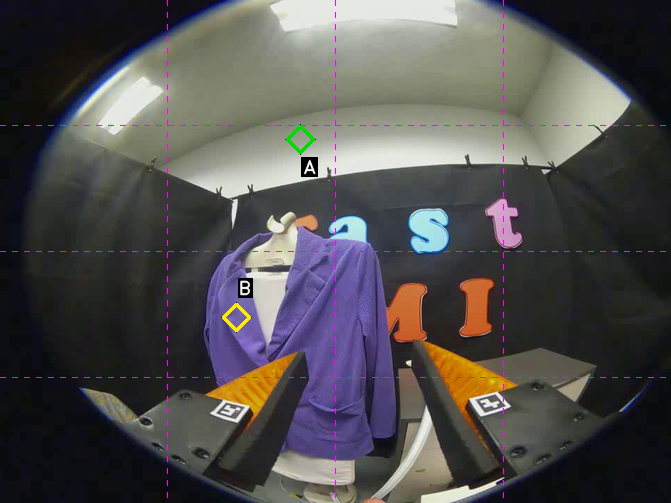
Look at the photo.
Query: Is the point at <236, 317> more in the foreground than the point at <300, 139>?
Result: yes
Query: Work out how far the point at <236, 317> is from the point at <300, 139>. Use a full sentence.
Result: The vector from the point at <236, 317> to the point at <300, 139> has a length of 2156 millimetres.
